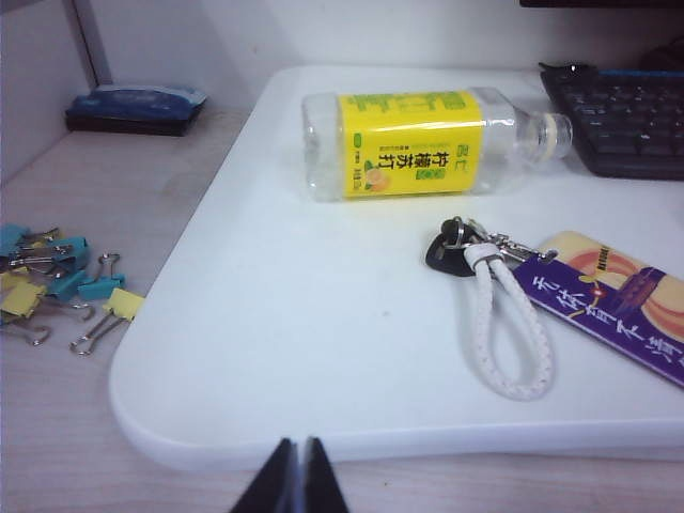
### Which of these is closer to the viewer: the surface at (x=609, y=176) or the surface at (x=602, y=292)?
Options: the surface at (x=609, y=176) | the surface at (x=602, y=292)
the surface at (x=602, y=292)

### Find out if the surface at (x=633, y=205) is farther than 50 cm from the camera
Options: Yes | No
No

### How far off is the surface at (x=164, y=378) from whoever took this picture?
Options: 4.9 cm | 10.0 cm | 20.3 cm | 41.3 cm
20.3 cm

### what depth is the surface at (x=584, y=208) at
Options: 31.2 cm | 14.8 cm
31.2 cm

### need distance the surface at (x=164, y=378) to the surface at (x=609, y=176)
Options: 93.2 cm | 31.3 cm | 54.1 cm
31.3 cm

